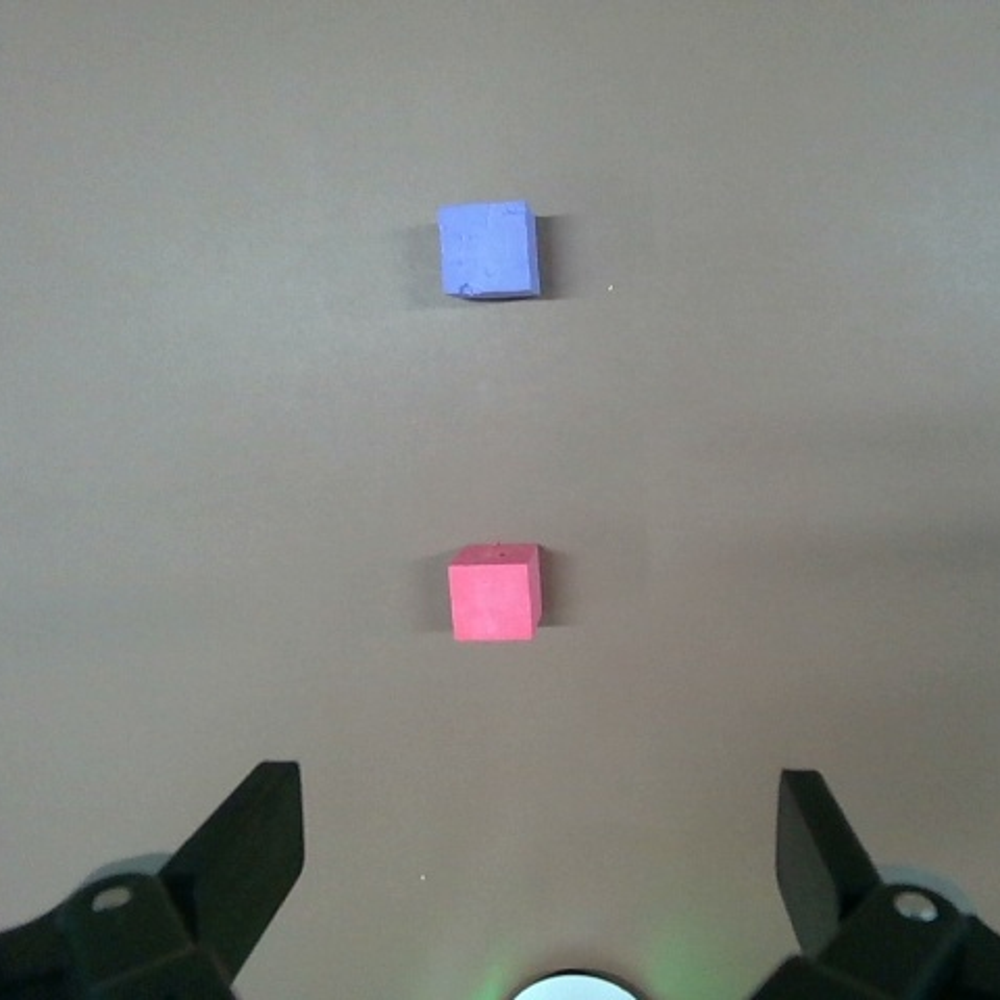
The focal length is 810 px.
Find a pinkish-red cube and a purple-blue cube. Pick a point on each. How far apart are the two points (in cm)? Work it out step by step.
Pinkish-red cube: pixel (494, 578), depth ≈ 59.3 cm
Purple-blue cube: pixel (490, 248), depth ≈ 54.8 cm
Difference in the image plane ≈ 22.7 cm
Depth difference = 59.3 - 54.8 = 4.5 cm
Straight-line distance = √(difference in the image plane² + depth difference²) = √(22.7² + 4.5²) = 23.1 cm
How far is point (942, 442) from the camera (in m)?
0.614
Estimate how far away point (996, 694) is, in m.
0.652
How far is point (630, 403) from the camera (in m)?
0.621
